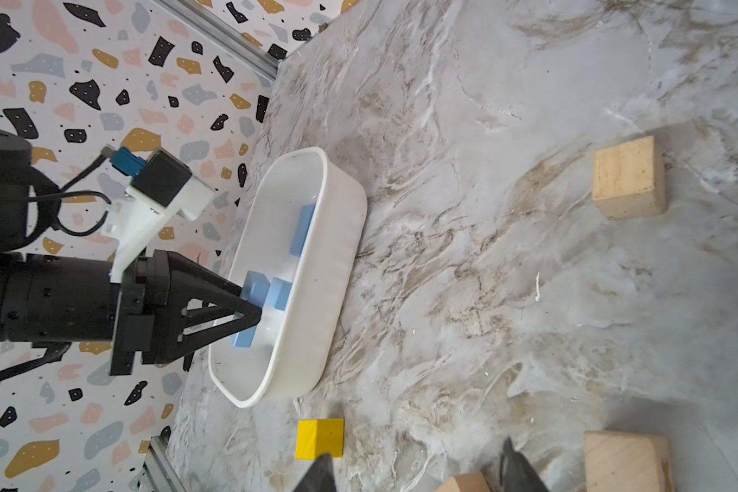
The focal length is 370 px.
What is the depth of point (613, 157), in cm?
19.9
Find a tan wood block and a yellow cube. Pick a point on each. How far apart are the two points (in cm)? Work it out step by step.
Tan wood block: pixel (628, 460), depth ≈ 15.9 cm
Yellow cube: pixel (320, 435), depth ≈ 31.2 cm
Difference in the image plane ≈ 18.4 cm
Depth difference = 31.2 - 15.9 = 15.3 cm
Total distance = √(difference in the image plane² + depth difference²) = √(18.4² + 15.3²) = 23.9 cm
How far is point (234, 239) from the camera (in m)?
0.657
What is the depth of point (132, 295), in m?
0.246
